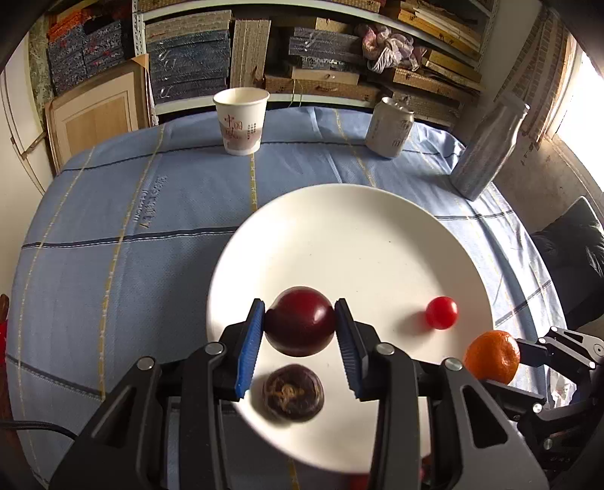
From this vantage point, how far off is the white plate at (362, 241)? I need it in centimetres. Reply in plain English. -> In camera coordinates, the white plate at (362, 241) has a depth of 22.6 centimetres.
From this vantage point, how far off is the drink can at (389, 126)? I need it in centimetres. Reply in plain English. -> In camera coordinates, the drink can at (389, 126) has a depth of 29.3 centimetres.
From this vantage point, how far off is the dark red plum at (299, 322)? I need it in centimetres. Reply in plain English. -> In camera coordinates, the dark red plum at (299, 322) has a depth of 10.6 centimetres.
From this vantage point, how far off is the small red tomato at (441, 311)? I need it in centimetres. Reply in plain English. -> In camera coordinates, the small red tomato at (441, 311) has a depth of 16.5 centimetres.
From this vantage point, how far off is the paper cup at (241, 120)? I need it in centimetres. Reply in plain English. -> In camera coordinates, the paper cup at (241, 120) has a depth of 24.9 centimetres.
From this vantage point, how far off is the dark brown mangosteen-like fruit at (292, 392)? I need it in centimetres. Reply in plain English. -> In camera coordinates, the dark brown mangosteen-like fruit at (292, 392) has a depth of 12.2 centimetres.
